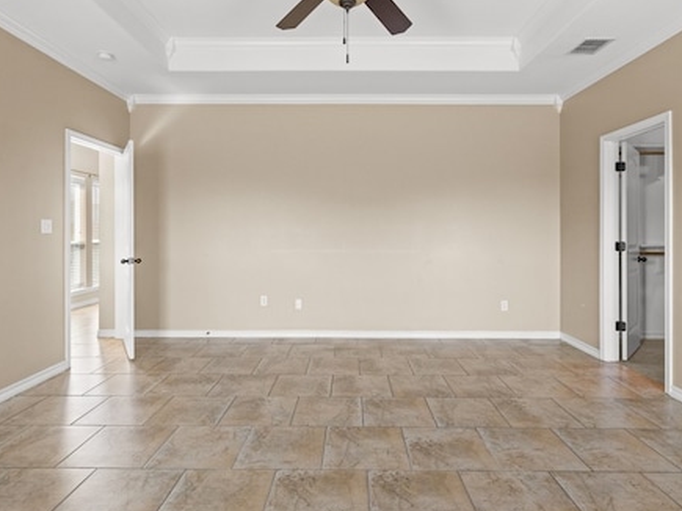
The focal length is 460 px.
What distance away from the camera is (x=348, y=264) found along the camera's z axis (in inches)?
217

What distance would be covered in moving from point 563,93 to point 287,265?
3.74 meters

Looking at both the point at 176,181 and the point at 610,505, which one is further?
the point at 176,181

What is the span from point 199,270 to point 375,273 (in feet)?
6.90

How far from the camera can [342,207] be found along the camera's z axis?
551 cm

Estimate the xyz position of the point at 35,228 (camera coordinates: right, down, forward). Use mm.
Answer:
(-2510, -224, 3810)

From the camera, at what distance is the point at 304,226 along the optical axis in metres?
5.51

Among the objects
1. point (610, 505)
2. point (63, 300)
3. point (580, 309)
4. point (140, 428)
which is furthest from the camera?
point (580, 309)

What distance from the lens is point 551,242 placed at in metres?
5.44

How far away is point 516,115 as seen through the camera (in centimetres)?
546

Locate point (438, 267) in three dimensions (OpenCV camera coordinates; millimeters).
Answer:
(1166, 142, 5484)

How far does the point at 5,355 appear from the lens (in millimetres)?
3466

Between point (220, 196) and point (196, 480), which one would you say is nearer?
point (196, 480)

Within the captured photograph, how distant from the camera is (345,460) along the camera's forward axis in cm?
246

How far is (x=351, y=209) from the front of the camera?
5.51 meters

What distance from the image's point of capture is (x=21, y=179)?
365 cm

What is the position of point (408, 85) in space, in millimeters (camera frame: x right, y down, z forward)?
(732, -1841, 5007)

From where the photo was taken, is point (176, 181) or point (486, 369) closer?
point (486, 369)

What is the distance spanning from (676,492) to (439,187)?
3.90m

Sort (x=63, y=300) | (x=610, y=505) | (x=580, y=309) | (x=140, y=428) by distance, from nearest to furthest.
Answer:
(x=610, y=505), (x=140, y=428), (x=63, y=300), (x=580, y=309)

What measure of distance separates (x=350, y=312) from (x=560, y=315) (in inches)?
98.1

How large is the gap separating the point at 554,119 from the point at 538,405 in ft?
11.9

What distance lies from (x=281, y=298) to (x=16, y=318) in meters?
2.63
